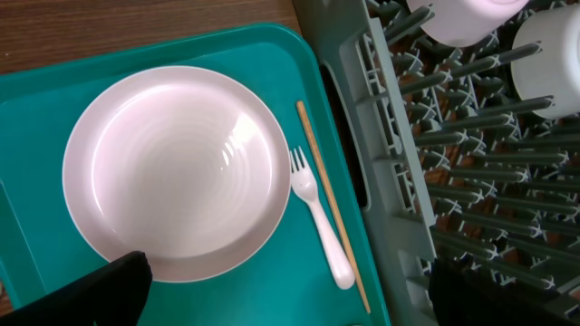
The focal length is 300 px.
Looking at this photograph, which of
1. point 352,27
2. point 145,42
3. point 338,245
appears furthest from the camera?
point 338,245

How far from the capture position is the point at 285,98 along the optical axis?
29.2 centimetres

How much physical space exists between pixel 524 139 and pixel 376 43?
268 mm

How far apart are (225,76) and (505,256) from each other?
0.385 meters

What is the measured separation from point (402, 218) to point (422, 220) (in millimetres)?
25

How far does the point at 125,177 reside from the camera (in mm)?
254

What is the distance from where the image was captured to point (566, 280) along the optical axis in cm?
32.4

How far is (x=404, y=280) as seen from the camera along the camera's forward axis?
27.7 centimetres

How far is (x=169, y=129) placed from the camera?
0.861 ft

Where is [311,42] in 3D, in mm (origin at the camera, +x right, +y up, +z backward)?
(20, 119, -287)

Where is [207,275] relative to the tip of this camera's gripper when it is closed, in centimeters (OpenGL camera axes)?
(-7.2, -6.5, -16.3)

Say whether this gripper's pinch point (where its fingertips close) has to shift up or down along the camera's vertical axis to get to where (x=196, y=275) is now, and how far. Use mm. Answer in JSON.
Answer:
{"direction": "down", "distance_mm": 64}

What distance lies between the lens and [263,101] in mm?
287

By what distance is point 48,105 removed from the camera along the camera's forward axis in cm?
24.3

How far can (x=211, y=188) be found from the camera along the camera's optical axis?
0.897ft

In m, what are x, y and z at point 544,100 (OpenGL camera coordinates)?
(0.235, 0.059, -0.270)

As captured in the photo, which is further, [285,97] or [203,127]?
[285,97]

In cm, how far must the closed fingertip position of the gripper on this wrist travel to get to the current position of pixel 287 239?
20.6

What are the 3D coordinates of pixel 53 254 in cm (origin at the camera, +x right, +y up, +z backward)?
(-20.0, -7.6, -24.7)

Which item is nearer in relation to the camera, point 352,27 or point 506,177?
point 352,27

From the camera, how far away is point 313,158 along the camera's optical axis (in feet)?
0.985

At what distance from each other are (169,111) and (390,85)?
0.186m

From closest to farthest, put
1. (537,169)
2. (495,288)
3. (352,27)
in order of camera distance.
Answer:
(495,288), (352,27), (537,169)

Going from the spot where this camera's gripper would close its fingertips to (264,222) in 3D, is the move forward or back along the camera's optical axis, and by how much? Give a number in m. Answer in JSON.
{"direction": "forward", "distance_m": 0.182}

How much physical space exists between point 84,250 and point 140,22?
0.207 metres

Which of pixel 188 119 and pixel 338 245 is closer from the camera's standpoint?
pixel 188 119

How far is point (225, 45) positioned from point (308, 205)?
0.172 meters
